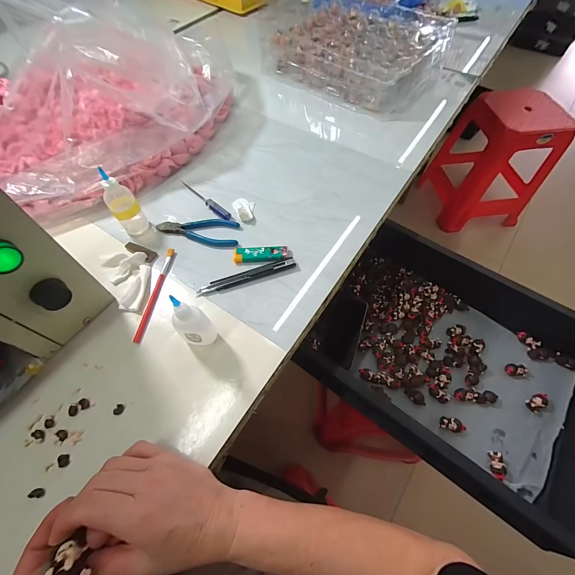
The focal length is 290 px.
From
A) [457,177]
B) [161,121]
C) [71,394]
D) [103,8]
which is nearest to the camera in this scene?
[71,394]

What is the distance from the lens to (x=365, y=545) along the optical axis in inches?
9.93

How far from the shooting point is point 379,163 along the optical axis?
1.697 feet

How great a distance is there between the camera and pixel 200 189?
0.489 metres

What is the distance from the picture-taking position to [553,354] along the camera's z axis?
0.633 m

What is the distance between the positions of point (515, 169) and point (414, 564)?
1615 mm

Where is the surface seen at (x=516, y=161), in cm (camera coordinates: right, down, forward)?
(104.3, -57.5, 130.9)

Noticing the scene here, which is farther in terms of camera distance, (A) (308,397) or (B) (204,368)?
(A) (308,397)

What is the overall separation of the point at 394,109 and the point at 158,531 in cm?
74.9

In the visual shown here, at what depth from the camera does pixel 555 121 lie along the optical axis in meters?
1.069

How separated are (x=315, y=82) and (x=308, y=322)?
21.96 inches

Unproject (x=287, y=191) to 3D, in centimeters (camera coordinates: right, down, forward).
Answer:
(0.0, -16.3, 49.1)

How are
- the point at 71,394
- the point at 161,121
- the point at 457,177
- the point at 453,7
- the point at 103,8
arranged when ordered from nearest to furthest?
the point at 71,394 → the point at 161,121 → the point at 103,8 → the point at 453,7 → the point at 457,177

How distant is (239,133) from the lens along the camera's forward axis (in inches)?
22.61

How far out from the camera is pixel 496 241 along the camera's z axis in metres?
1.441

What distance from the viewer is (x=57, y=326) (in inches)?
13.53

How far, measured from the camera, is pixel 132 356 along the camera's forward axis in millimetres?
351

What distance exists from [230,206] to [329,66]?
0.390 metres

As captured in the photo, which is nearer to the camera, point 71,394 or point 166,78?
point 71,394

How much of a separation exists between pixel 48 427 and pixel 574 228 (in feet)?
6.327

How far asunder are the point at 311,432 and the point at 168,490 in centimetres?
83.6

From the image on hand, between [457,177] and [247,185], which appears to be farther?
[457,177]

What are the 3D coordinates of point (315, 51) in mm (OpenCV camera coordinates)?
(58, -486, 594)
